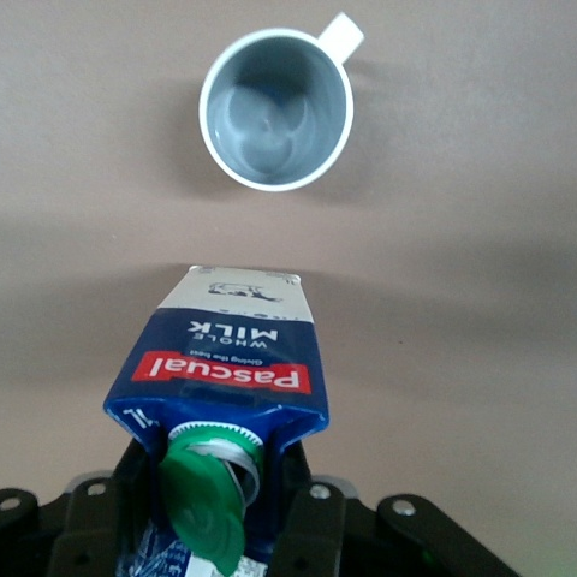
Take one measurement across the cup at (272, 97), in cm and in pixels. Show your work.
True span ≈ 7.9 cm
Opposite edges: (202, 88), (352, 108)
Span in the image = √((352 - 202)² + (108 - 88)²) = 151 px
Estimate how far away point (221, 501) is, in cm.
11.8
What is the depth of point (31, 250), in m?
0.359
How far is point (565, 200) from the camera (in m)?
0.355
